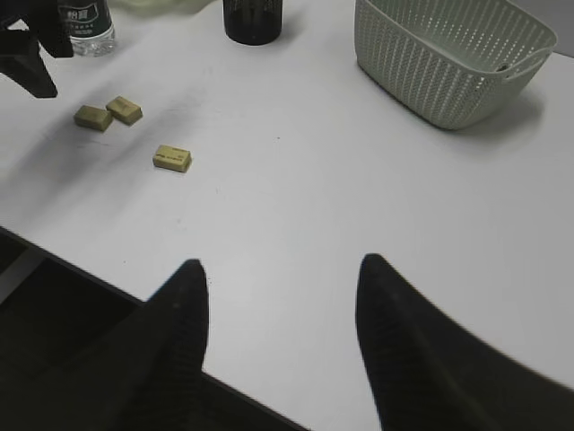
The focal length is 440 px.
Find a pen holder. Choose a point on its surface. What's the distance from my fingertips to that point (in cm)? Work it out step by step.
Where the fingertips would meet: pixel (284, 291), depth ≈ 12.1 cm
Pen holder: pixel (253, 20), depth ≈ 56.0 cm
Ahead = object depth - fingertip depth = 56.0 - 12.1 = 43.9 cm
Right of the fingertips ≈ -4.4 cm
Down from the fingertips ≈ -25.2 cm
Straight-line distance = √(ahead² + right² + down²) = √(43.9² + (-4.4)² + (-25.2)²) = 50.8 cm
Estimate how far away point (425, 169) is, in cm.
46.3
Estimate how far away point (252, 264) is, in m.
0.382
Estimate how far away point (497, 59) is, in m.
0.543
